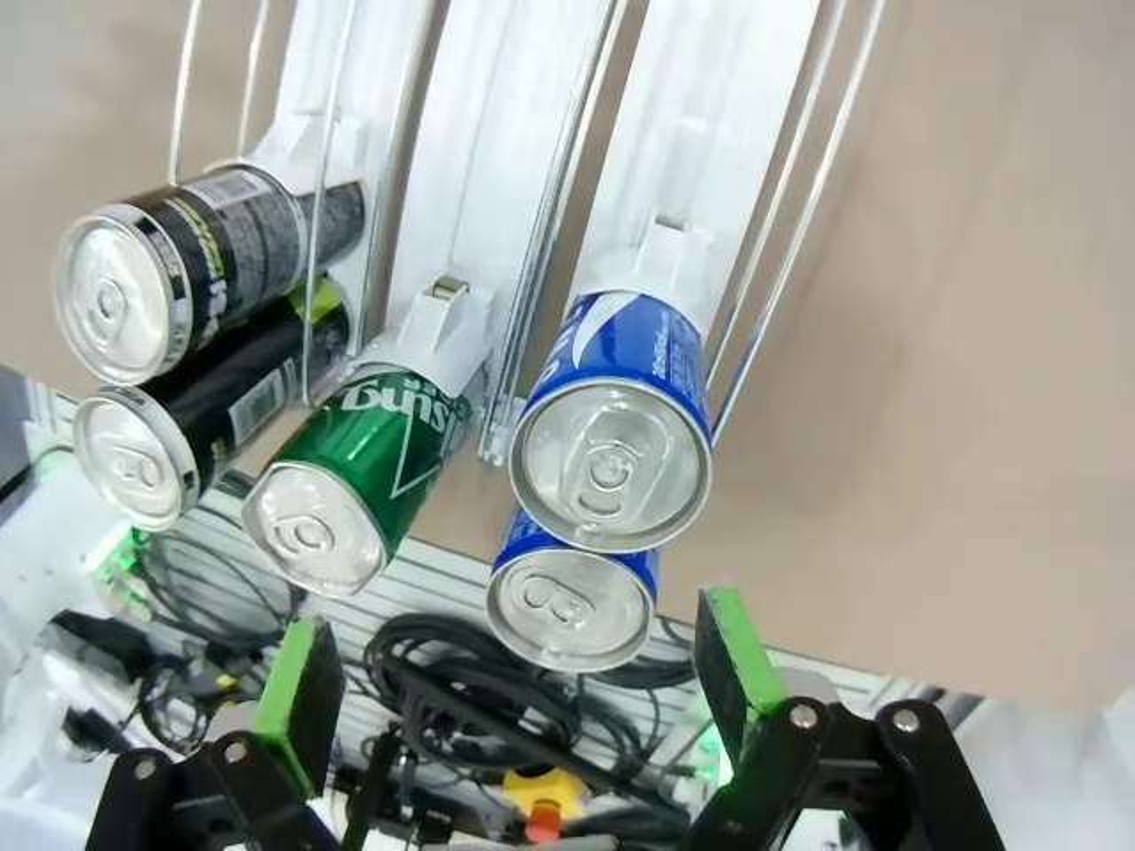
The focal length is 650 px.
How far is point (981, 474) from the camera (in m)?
0.296
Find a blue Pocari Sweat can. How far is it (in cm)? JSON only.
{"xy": [570, 610], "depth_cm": 18.8}
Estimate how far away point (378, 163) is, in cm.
25.5
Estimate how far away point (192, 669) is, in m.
0.686
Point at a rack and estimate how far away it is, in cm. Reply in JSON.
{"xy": [447, 105], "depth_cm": 24.2}
